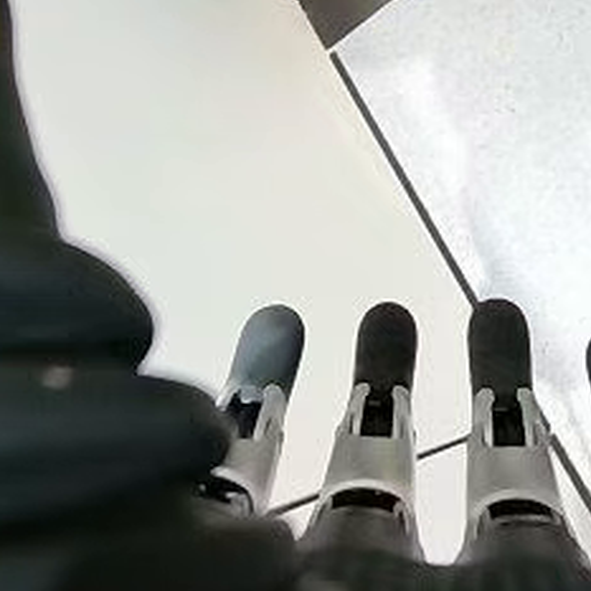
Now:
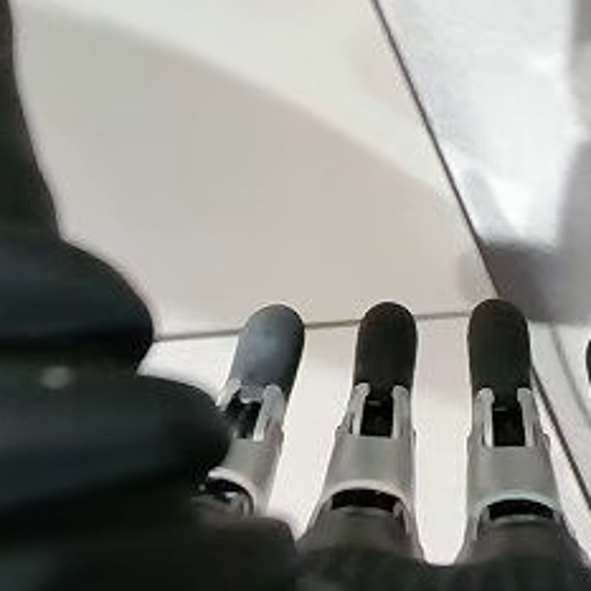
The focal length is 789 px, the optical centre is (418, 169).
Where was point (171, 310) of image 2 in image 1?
hidden
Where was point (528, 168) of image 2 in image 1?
[540, 250]
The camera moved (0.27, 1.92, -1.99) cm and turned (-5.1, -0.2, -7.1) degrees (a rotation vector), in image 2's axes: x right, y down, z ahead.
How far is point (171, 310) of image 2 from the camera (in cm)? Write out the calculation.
In image 1: hidden, so can't triangulate
Depth: about 27.1 cm
